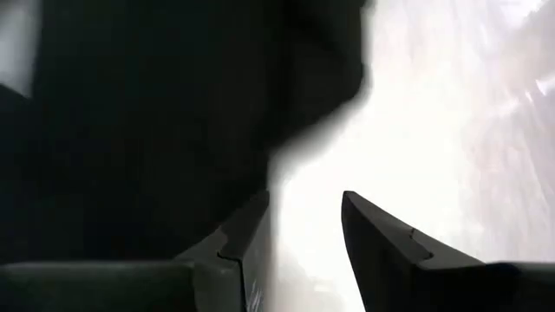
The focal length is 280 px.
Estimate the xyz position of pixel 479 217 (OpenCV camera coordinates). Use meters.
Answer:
(0.147, 0.045, 0.203)

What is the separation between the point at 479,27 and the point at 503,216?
194 mm

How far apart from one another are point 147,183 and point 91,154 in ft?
0.146

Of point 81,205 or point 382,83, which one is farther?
point 382,83

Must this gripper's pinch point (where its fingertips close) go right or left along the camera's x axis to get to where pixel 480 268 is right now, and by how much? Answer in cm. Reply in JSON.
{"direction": "right", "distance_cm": 1.9}

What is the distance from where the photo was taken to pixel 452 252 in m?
0.062

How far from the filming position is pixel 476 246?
0.194 metres

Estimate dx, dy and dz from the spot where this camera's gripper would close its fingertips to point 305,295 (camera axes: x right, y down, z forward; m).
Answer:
(0.006, 0.068, 0.065)

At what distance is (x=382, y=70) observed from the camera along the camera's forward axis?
0.252 m

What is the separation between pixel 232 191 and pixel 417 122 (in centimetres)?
16.3

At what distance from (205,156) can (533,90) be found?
0.296m

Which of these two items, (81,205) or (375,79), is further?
(375,79)

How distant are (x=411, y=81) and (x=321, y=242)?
167 millimetres

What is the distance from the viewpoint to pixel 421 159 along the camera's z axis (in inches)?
8.75

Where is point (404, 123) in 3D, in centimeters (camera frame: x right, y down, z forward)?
(10.5, -2.8, 23.4)

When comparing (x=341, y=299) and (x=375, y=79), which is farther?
(x=375, y=79)

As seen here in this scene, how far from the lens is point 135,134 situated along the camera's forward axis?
0.650ft

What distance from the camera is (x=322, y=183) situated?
206mm

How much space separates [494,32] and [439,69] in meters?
0.084

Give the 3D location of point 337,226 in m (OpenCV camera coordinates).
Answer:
(0.041, 0.049, 0.195)

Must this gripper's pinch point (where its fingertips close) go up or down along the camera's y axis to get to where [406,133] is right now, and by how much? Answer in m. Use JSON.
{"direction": "up", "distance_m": 0.037}

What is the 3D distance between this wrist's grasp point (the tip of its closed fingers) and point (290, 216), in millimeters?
89

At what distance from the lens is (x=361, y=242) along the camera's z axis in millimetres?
84

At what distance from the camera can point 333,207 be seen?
0.201 metres

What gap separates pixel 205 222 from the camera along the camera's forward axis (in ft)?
0.608
